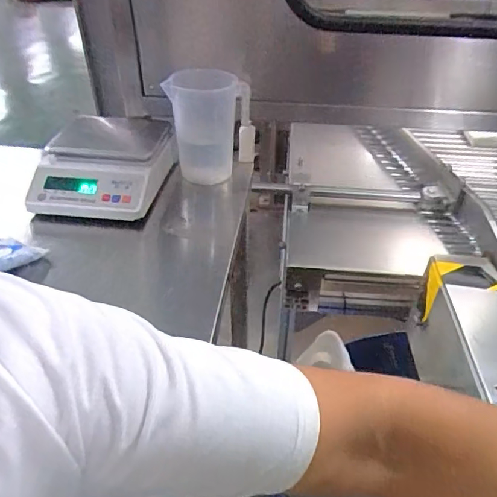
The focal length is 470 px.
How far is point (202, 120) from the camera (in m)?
0.784
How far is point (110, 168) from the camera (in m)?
0.771
